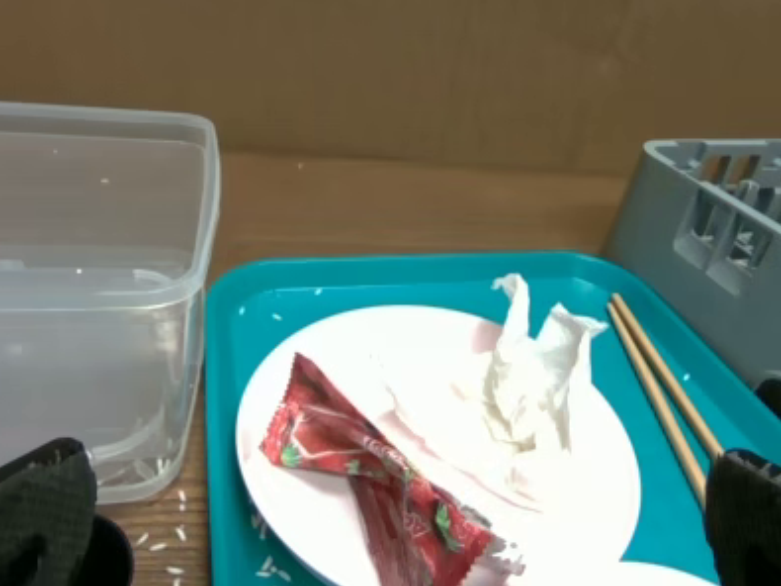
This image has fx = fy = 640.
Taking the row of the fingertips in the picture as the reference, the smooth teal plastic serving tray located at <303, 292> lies above it.
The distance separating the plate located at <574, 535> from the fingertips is 214 mm.
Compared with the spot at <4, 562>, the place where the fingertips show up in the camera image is higher.
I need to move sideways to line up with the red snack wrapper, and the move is 9 mm right.
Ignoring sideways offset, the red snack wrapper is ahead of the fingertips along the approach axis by 98 mm.
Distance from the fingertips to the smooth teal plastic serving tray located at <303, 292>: 320 mm.
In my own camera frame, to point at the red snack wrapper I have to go down.
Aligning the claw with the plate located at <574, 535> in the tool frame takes 74 mm right and 160 mm down.
